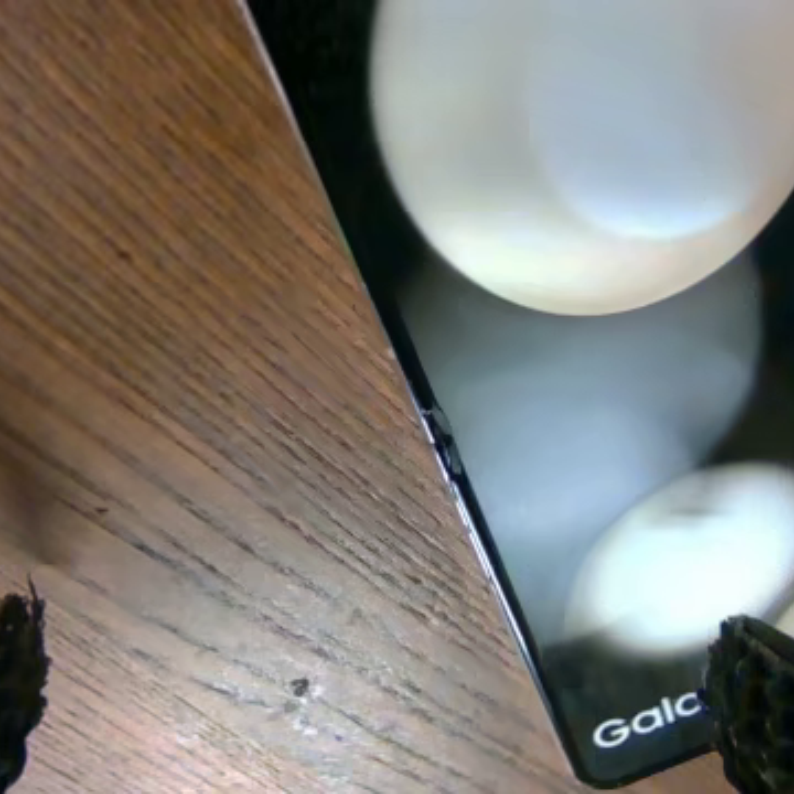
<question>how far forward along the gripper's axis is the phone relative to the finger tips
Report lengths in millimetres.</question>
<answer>21 mm</answer>
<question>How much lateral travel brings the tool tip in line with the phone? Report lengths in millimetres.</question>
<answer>29 mm right</answer>
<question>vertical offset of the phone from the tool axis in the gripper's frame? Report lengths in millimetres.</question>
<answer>59 mm up</answer>
